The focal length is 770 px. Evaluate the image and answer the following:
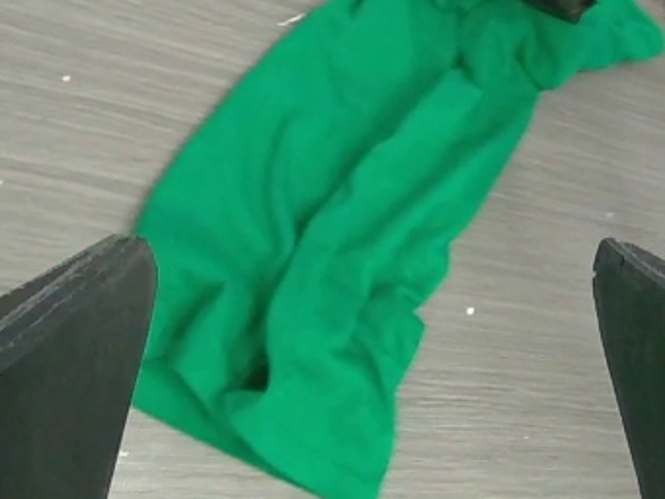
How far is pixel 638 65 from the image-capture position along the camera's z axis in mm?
676

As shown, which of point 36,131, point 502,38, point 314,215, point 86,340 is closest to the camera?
point 86,340

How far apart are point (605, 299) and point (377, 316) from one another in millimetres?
356

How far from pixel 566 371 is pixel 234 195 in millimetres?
281

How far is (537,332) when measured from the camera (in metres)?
0.565

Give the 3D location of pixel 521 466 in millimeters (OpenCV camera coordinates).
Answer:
(131, 149, 536)

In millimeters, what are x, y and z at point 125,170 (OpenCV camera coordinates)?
(-120, -47, 455)

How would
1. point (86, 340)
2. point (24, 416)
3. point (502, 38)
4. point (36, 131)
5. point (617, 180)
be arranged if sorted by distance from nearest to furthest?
point (24, 416) < point (86, 340) < point (36, 131) < point (502, 38) < point (617, 180)

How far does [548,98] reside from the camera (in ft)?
2.025

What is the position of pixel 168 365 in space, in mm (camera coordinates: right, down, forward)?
(-88, 62, 431)

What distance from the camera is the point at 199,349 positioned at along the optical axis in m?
0.430

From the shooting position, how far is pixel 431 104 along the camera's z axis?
0.538m

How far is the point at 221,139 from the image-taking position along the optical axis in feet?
1.567

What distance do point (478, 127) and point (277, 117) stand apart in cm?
15.8

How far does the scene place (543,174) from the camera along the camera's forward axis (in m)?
0.597

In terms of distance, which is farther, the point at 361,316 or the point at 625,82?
the point at 625,82

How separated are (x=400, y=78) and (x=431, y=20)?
5.9cm

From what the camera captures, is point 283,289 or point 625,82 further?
point 625,82

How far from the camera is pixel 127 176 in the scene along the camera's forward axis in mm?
455

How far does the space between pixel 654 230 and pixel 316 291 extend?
0.328m

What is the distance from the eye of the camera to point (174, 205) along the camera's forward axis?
1.501 ft

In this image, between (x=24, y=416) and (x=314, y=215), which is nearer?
(x=24, y=416)

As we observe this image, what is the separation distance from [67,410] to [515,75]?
532 mm
